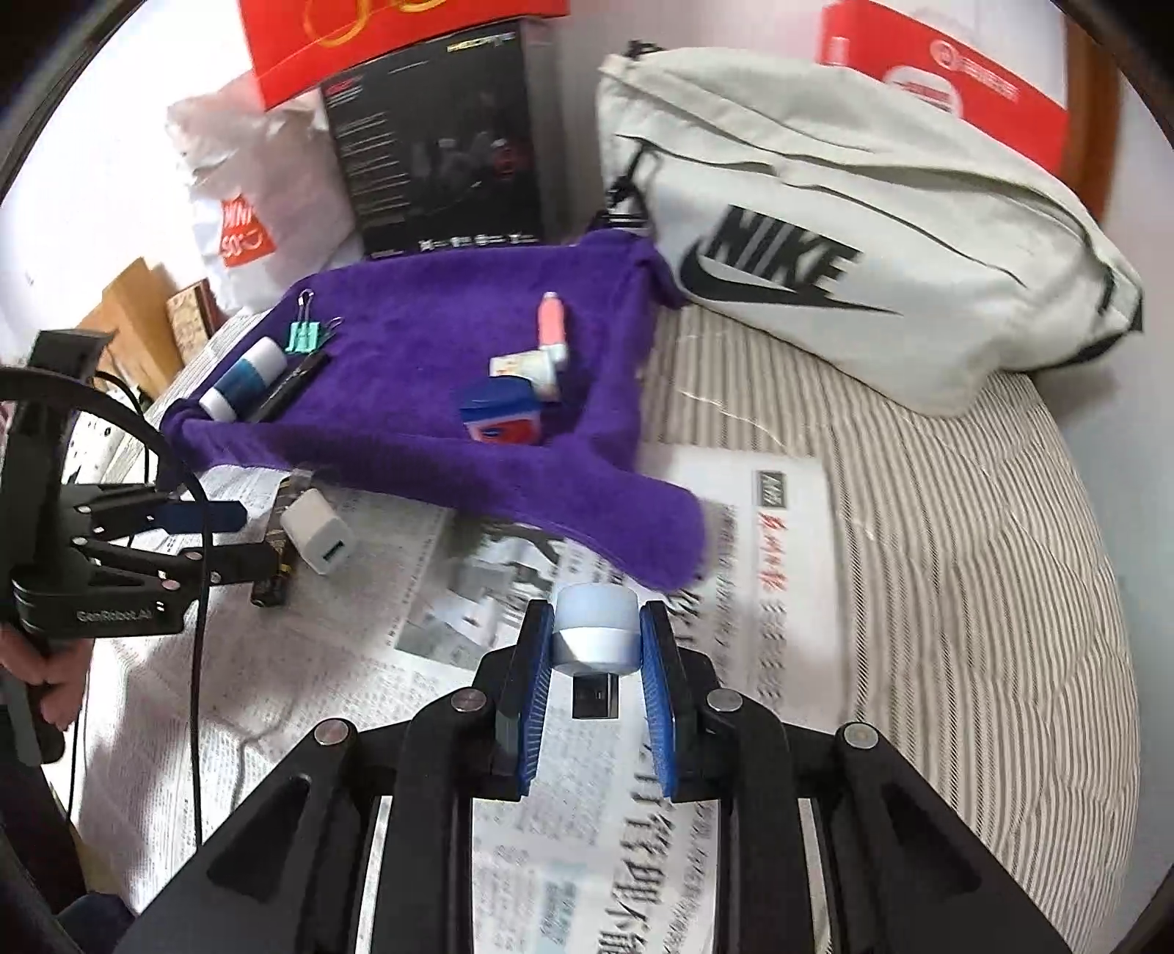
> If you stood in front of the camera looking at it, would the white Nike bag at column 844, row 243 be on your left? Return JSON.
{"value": "yes"}
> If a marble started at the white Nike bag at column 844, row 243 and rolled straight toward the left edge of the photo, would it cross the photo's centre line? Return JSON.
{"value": "yes"}
